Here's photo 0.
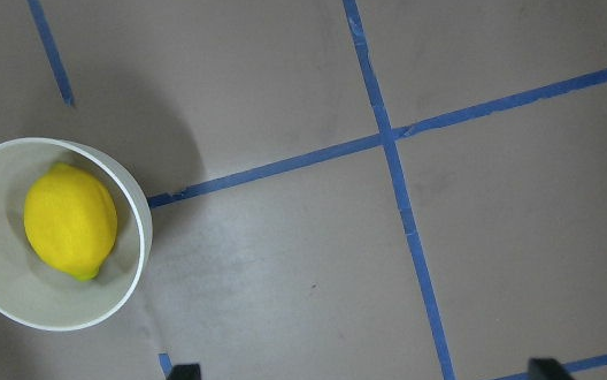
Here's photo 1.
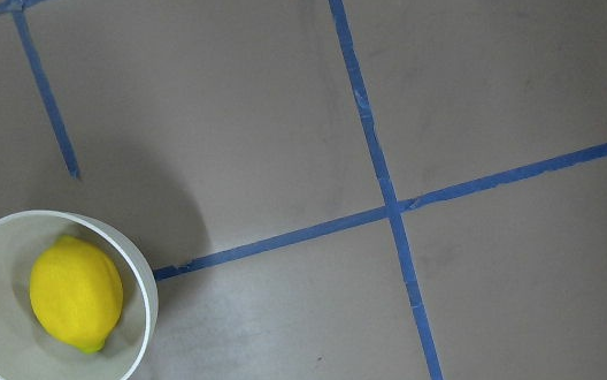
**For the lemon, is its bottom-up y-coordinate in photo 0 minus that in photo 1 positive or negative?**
positive

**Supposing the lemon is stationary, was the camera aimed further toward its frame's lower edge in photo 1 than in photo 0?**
no

